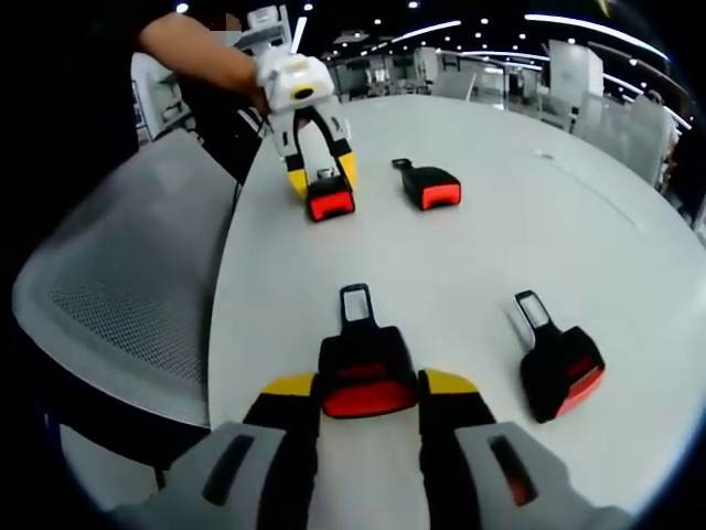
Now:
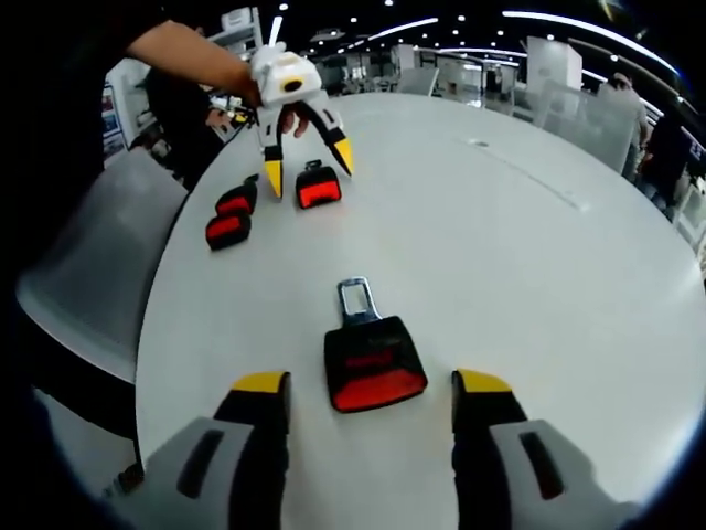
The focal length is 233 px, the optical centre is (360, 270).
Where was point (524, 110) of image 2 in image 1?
[553, 117]
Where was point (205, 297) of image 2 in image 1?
[321, 313]
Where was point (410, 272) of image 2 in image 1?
[550, 283]
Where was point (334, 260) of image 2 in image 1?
[482, 269]
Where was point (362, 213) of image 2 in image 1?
[484, 221]
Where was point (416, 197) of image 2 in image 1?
[522, 208]
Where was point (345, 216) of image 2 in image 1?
[469, 223]
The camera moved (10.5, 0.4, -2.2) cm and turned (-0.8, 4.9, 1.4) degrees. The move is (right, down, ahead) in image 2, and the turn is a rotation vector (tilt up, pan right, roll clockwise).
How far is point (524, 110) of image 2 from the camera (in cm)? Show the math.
In image 1: (553, 117)
Lens distortion: too large to triangulate
Depth by eye ~ 172.7 cm
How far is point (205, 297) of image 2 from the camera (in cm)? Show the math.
In image 1: (321, 313)
Lens distortion: too large to triangulate
Depth by eye ~ 18.4 cm
